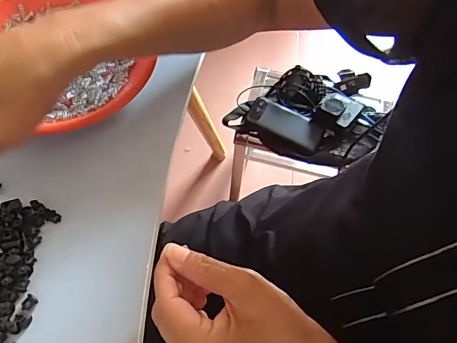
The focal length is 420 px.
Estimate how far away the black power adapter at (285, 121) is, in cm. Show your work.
Edge pixels: (250, 108), (320, 141)
Physical size ≈ 16.0 cm
Apparent size = √((320 − 250)² + (141 − 108)²) = 77 px
Distance from the camera = focal length × physical size ÷ apparent size = 420 × 16.0 ÷ 77 = 87.3 cm
